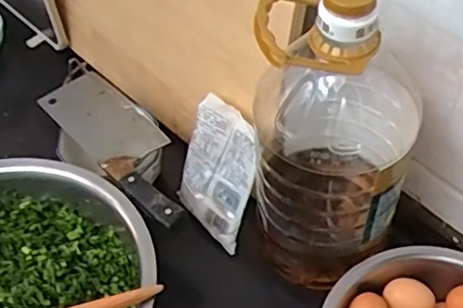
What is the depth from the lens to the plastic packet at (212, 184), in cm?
73.1
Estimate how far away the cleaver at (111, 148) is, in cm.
72.9
